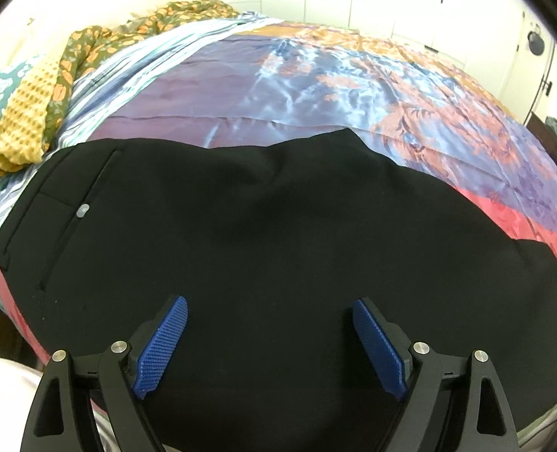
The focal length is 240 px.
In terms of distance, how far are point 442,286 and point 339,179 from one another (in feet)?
0.341

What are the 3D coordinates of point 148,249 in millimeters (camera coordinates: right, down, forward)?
(-77, 14, 123)

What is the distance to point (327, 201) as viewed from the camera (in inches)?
6.02

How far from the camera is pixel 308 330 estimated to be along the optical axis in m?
0.105

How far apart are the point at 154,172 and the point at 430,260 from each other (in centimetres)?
19.7

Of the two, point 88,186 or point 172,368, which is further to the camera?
point 88,186

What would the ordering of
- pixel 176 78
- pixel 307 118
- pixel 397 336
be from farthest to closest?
pixel 176 78 → pixel 307 118 → pixel 397 336

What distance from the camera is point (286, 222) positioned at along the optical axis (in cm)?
14.2

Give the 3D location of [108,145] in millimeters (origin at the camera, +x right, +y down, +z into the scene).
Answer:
(-142, -70, 151)

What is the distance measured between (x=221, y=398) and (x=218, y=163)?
148 mm

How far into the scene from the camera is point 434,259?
12.9 centimetres

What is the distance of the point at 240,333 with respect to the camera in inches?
4.03

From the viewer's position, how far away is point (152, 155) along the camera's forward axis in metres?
0.150

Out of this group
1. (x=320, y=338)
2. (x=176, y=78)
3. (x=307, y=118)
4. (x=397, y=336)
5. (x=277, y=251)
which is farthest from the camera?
(x=176, y=78)

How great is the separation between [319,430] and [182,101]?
1.245 ft

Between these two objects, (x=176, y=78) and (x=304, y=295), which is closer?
(x=304, y=295)

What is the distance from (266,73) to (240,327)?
39.5 cm

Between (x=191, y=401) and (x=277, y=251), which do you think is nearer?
(x=191, y=401)

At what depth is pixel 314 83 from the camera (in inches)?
12.89

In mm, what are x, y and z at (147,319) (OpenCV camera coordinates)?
(-67, 48, 100)

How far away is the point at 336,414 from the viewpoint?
78 mm

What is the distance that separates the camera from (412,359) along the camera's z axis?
6.2 cm

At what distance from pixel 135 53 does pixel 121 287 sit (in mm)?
598
